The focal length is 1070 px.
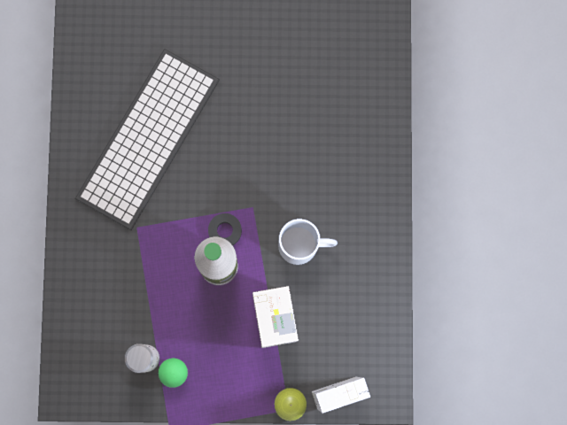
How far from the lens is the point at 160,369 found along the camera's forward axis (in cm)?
207.9

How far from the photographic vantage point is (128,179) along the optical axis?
215.7 centimetres

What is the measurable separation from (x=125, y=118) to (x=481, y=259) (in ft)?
3.90

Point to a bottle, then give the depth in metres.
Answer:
(216, 260), 1.886 metres

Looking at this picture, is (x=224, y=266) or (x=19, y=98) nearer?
(x=224, y=266)

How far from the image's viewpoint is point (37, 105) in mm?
2959

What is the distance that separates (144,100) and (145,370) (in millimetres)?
555

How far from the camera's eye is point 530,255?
2934 millimetres

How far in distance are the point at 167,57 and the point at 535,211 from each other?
48.81 inches

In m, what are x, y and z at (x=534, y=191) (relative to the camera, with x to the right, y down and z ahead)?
(0.692, -0.057, 2.959)

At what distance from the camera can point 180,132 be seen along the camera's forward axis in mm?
2173

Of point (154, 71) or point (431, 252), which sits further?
point (431, 252)

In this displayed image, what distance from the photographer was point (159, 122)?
2.17 meters

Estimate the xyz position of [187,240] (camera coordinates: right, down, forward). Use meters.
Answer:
(-0.193, 0.056, 2.159)

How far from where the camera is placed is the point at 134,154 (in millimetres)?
2165

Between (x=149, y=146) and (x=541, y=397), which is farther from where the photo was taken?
(x=541, y=397)

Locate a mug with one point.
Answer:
(301, 242)

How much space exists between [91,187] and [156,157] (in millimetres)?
143

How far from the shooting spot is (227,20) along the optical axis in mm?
2225
